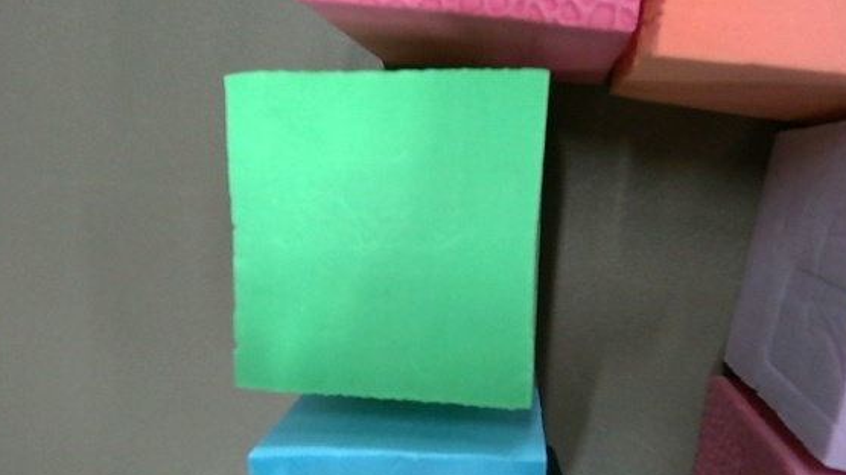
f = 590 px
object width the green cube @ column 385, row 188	2.2 inches
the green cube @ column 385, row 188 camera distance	4.2 inches
